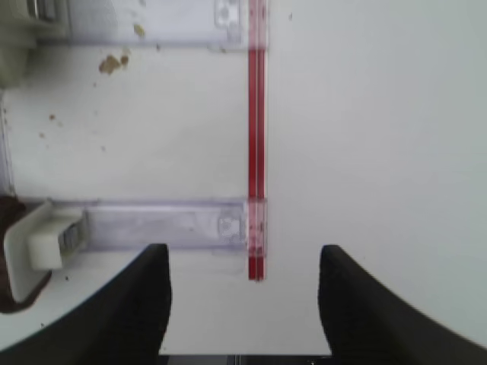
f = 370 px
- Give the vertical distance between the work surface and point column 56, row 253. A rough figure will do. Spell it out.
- Forty-two millimetres.
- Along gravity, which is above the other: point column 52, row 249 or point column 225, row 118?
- Point column 52, row 249.
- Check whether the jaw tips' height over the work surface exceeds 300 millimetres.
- No.
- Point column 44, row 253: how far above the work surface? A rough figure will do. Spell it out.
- Forty-three millimetres.
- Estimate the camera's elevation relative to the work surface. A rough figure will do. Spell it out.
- Two hundred thirty-four millimetres.
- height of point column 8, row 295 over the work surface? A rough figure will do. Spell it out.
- Fifty-nine millimetres.
